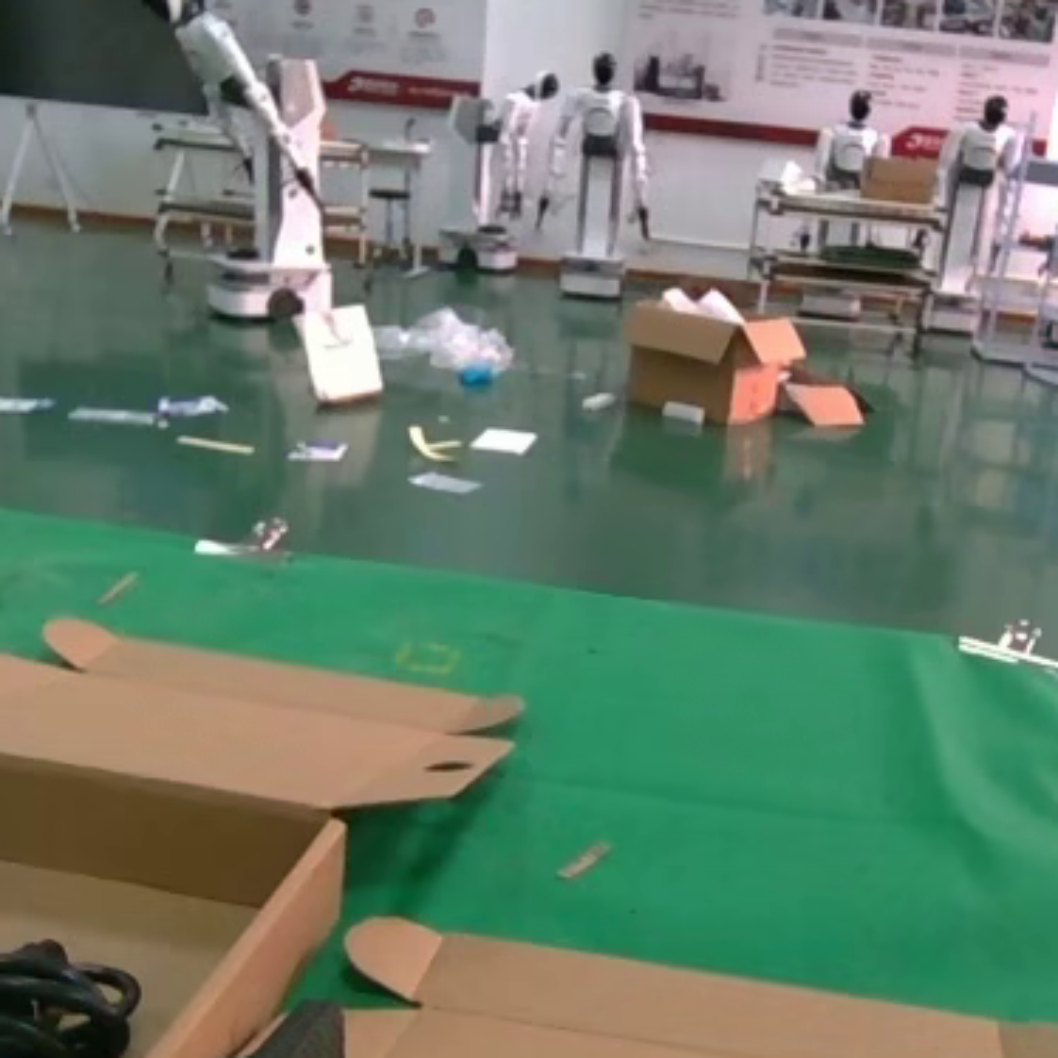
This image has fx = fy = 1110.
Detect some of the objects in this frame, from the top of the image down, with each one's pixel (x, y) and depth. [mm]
white humanoid robot: [606, 117]; 6885 mm
white humanoid robot: [499, 134]; 7158 mm
white humanoid robot: [847, 148]; 6780 mm
white humanoid robot: [980, 159]; 6568 mm
metal frame cart: [909, 289]; 6520 mm
clear plastic bag: [448, 340]; 5293 mm
open brown cardboard box: [731, 371]; 4456 mm

